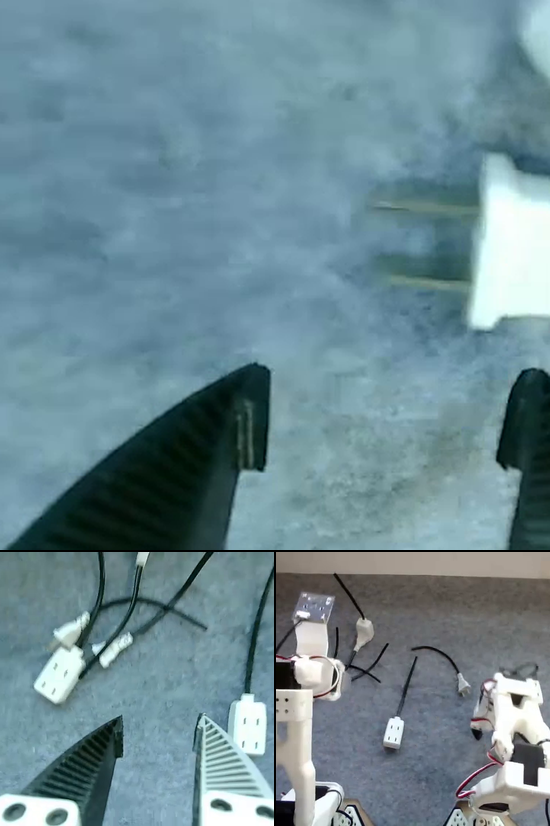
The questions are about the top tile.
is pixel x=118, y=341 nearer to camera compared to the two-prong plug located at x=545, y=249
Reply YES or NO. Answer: NO
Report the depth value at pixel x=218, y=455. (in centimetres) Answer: 10.5 cm
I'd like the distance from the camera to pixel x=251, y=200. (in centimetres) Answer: 11.1 cm
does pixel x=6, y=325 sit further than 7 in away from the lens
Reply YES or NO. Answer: NO
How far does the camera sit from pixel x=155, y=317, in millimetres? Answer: 127 mm
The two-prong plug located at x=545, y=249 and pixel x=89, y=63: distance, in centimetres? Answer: 7.3 cm
